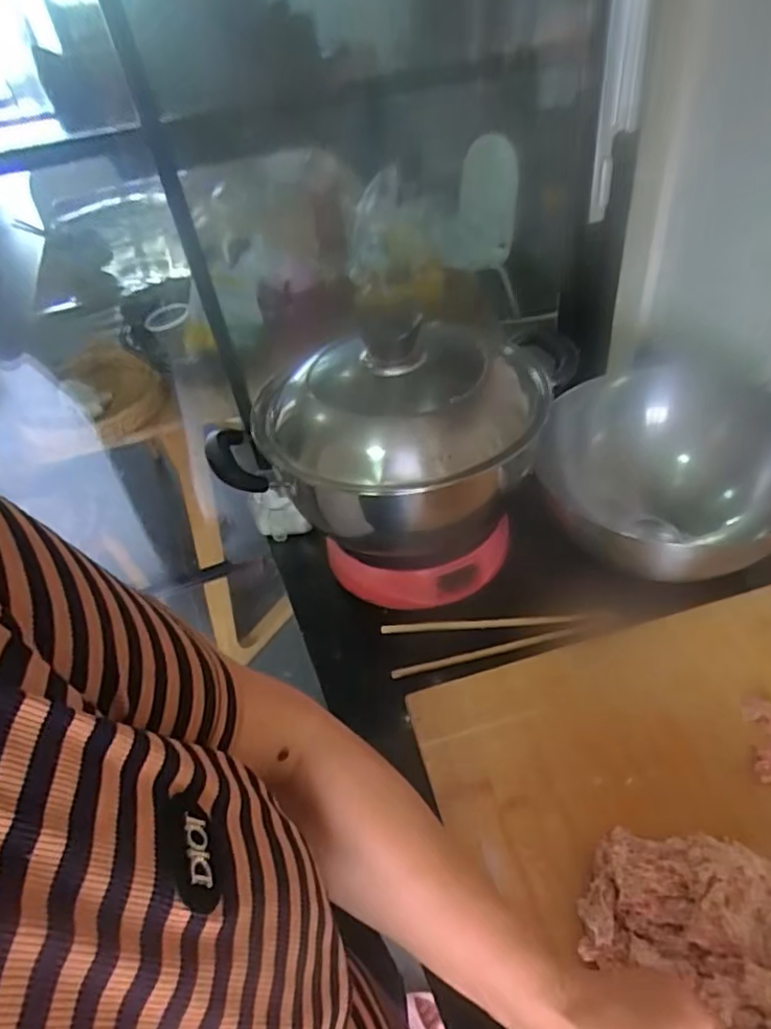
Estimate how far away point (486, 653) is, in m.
0.619
